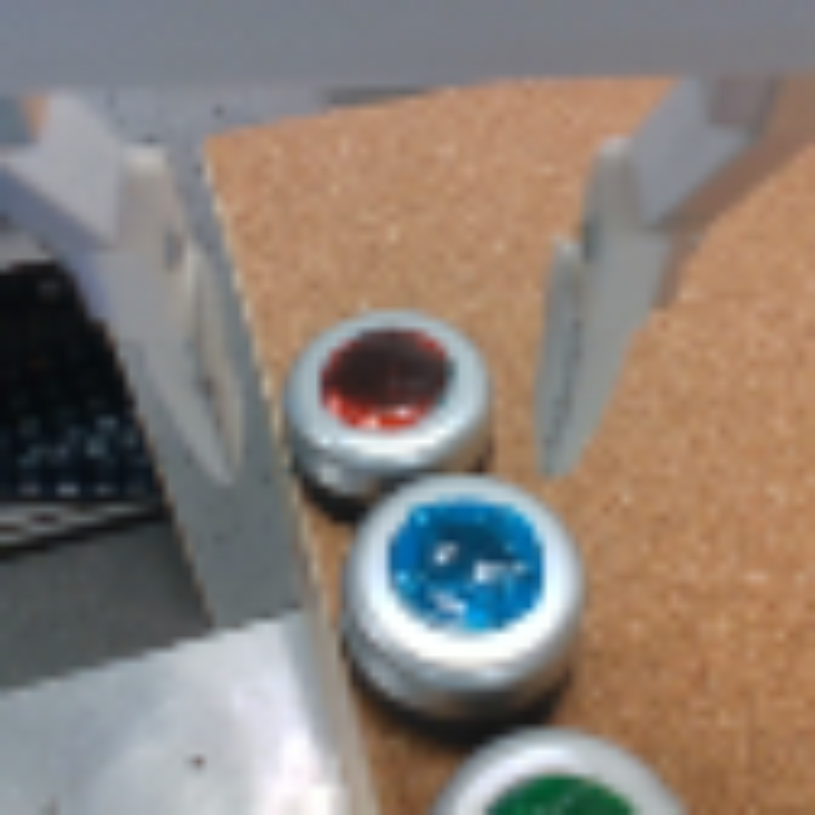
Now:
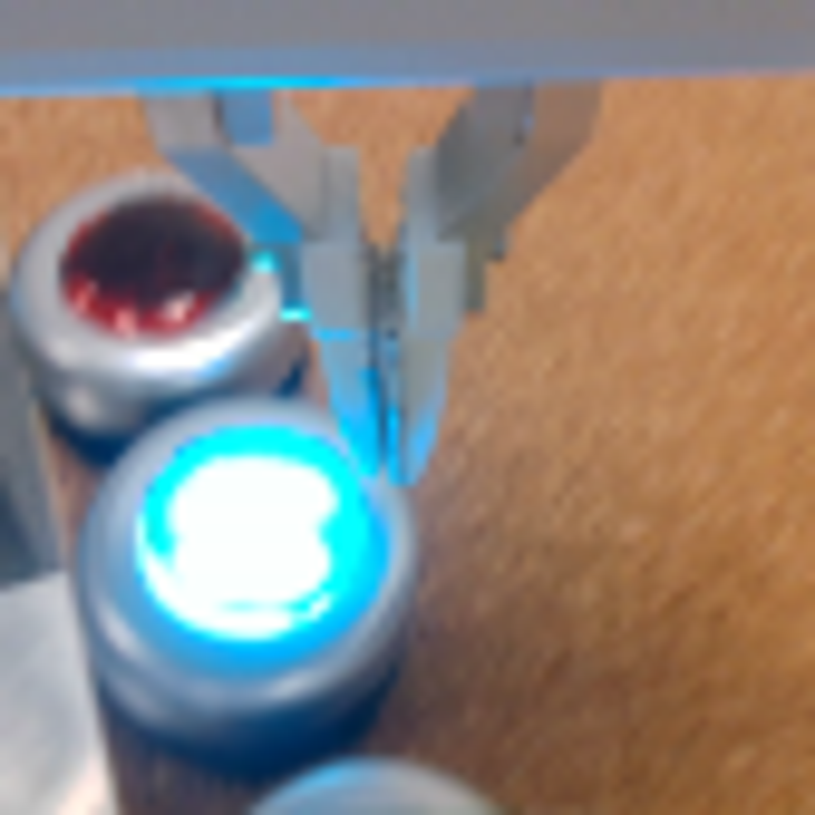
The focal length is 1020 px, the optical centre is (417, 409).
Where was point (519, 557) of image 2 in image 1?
[663, 597]
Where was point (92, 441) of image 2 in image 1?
[340, 504]
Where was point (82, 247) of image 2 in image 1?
[336, 367]
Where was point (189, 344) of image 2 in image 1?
[412, 435]
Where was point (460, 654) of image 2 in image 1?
[618, 669]
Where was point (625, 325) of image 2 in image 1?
[751, 413]
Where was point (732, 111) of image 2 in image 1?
out of view
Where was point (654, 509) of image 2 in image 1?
[775, 560]
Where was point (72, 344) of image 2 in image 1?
[331, 437]
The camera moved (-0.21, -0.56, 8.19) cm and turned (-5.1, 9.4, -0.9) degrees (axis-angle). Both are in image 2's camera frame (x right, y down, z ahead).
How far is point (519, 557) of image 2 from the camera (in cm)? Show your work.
Match in image 1: (663, 597)
Lens distortion: small
Without the rotation = (663, 597) rotated by (5.1, -9.4, 0.9) degrees = (487, 503)
Parallax in y = 503 - 557 = -54 px
Pixels from centre = 503 - 409 = 94 px
Depth = (focal length × move down - pixels from centre × move ahead) / parallax = (1020 × (-0.56) - 94 × 8.19) / (-54) = (-571.2 - 769.86) / (-54) = -1341.06 / (-54) = 24.8 cm
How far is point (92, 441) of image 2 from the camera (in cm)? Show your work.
Match in image 1: (340, 504)
Lens distortion: small
Without the rotation = (340, 504) rotated by (5.1, -9.4, 0.9) degrees = (168, 411)
Parallax in x = 168 - 92 = 76 px
Pixels from centre = 168 - 417 = -249 px
Depth = (focal length × move right - pixels from centre × move ahead) / parallax = (1020 × (-0.21) - (-249) × 8.19) / 76 = (-214.2 - (-2039.31)) / 76 = 1825.11 / 76 = 24.0 cm
